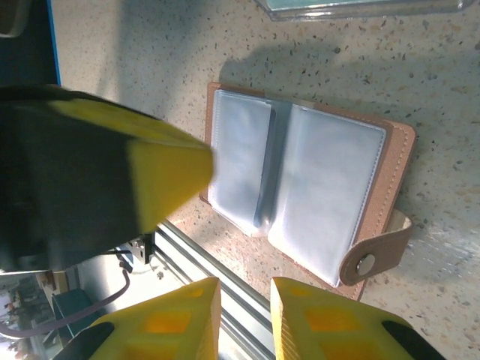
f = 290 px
Is my end effector aligned on the card holder near [331, 217] inside 2.2 cm? Answer yes or no.
no
Quick check: fingertips to the card holder near [331, 217], along the approach axis, how far? (in centimetres) No need to be exact. Just the number.
7
